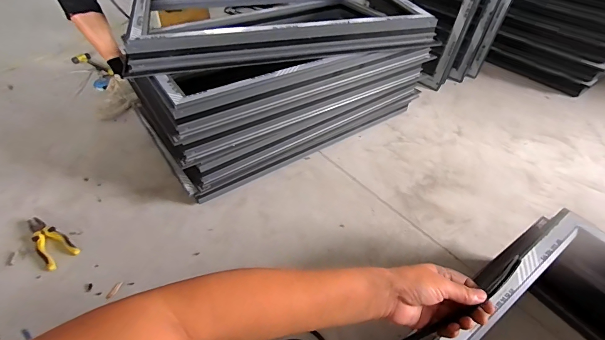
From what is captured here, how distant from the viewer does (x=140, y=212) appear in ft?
2.97

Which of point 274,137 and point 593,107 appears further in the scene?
point 593,107

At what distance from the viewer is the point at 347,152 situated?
1114mm

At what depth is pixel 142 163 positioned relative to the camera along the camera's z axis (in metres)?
1.11

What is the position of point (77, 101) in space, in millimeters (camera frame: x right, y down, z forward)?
(-882, -267, 1355)

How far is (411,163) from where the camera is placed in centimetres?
108.7

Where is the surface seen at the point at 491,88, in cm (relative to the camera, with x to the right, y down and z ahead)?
(85.0, -36.3, 144.1)

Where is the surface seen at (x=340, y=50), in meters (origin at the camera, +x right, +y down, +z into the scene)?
(0.114, -0.348, 0.961)

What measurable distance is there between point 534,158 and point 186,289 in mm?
1237

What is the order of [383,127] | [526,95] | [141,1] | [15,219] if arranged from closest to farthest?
[15,219] < [141,1] < [383,127] < [526,95]

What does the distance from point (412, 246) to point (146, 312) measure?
0.71 metres

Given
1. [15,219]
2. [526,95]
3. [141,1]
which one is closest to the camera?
[15,219]

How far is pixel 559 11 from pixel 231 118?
4.761 feet

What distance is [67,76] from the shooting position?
1.46 m

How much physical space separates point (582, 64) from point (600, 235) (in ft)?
3.74

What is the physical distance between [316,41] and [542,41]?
1.15 m

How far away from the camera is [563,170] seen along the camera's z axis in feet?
3.52

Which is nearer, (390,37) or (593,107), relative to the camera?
(390,37)

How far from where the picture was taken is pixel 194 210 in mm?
941

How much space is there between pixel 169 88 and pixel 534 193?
112.7 centimetres

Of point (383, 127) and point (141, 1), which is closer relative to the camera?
point (141, 1)

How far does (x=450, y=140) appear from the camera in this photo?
1.20 metres

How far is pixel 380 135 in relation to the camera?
1.19m
